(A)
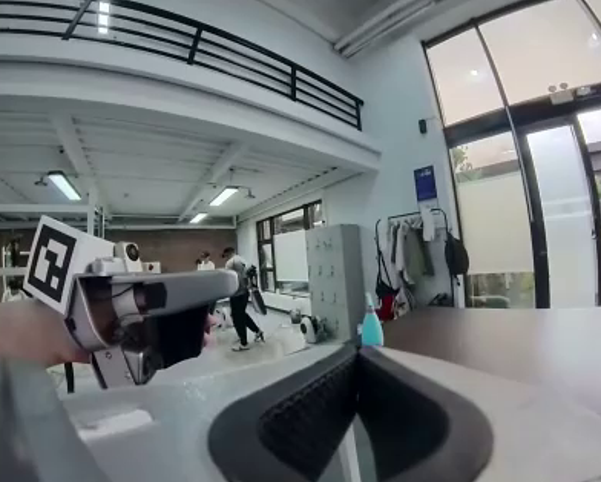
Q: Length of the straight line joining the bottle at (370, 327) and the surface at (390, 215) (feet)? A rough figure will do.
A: 8 feet
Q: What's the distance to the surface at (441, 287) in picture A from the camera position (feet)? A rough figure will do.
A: 8 feet
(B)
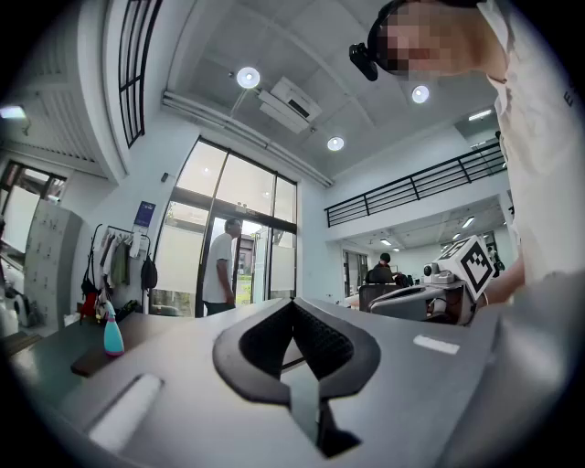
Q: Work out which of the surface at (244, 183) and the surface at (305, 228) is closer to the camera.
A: The surface at (244, 183)
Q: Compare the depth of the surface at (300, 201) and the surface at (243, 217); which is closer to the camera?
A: The surface at (243, 217)
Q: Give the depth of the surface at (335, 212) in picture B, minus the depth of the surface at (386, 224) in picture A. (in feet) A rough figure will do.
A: 6 feet
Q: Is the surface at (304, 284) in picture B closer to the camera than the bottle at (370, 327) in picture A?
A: No
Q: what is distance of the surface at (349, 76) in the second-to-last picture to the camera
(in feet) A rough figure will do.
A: 11 feet
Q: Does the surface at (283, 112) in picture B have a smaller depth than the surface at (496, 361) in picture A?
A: No
